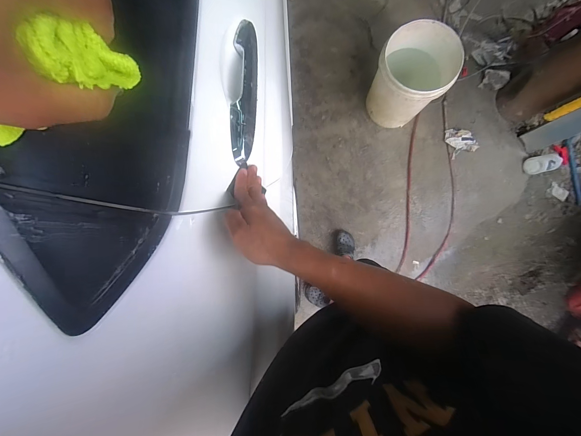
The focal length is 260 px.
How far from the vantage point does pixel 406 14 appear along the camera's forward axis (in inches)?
58.16

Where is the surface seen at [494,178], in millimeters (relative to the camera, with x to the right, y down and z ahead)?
(1067, -209, 1361)

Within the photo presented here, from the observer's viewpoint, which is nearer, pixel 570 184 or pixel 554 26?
pixel 554 26

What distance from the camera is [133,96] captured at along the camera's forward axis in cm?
29.8

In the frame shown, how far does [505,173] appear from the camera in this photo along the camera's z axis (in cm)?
136.4

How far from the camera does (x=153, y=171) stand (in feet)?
0.982

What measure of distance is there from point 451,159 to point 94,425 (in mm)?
1608

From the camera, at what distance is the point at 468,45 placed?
4.604 ft

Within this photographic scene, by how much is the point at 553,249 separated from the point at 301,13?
1.857 meters

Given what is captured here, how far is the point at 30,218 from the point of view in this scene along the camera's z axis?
0.201 metres

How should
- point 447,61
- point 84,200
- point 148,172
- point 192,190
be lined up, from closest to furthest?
point 84,200, point 148,172, point 192,190, point 447,61

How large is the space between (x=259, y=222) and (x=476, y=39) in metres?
1.813

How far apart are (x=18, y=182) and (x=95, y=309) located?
0.406ft

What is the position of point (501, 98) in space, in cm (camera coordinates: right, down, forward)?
(110.9, -62.9, 136.8)

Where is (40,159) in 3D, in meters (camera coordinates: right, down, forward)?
(-0.196, -0.046, 0.204)

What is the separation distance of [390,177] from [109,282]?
1350 millimetres

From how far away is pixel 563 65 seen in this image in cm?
106.7

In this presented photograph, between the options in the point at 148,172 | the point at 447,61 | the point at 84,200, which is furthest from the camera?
the point at 447,61

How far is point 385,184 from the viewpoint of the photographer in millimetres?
1387

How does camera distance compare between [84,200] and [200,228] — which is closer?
[84,200]

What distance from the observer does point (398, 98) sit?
108.4 centimetres

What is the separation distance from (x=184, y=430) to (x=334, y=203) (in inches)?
47.17

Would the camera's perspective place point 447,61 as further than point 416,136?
No
